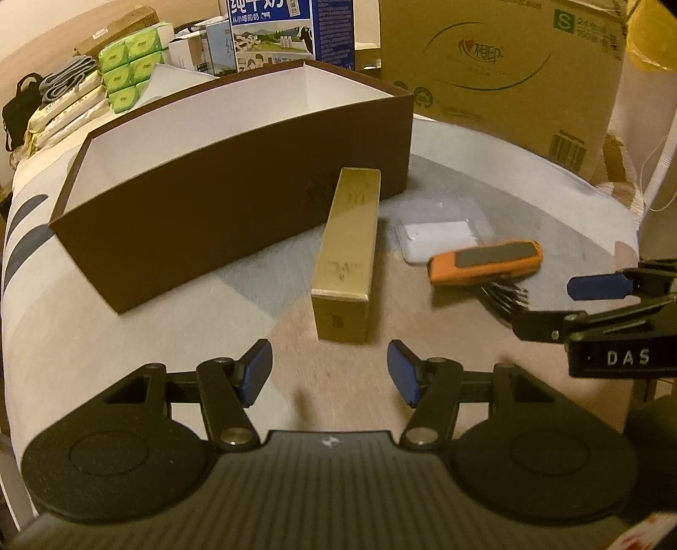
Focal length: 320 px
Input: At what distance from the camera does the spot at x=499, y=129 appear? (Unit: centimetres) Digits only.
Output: 39.6
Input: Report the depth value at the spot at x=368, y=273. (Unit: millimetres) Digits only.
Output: 196
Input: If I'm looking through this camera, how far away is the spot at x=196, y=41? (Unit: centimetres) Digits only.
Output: 61.2
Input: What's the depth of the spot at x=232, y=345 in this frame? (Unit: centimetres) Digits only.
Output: 23.1
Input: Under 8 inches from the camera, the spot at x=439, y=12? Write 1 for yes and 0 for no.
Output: 0
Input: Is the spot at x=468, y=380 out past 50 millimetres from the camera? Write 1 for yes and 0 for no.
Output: 1
